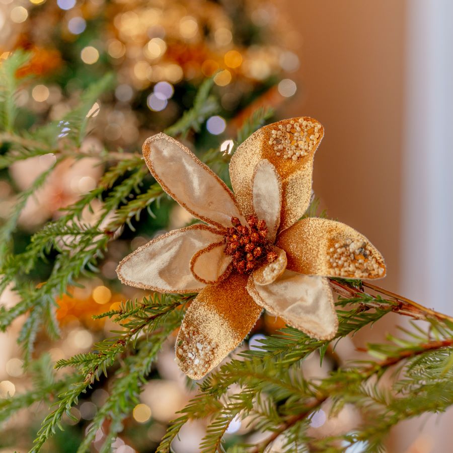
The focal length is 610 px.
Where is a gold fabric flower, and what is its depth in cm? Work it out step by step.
Position in the image: (247, 243)
Edge pixels: (187, 374), (306, 119)
Size in the image = √((306 - 187)² + (374 - 119)²) = 281 px
Real size ≈ 21.0 cm
Distance from the camera = focal length × real size / size in the image = 610 × 21.0 / 281 = 45.6 cm
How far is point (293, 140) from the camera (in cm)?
46.4
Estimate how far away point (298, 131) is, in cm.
46.2
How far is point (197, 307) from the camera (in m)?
0.45
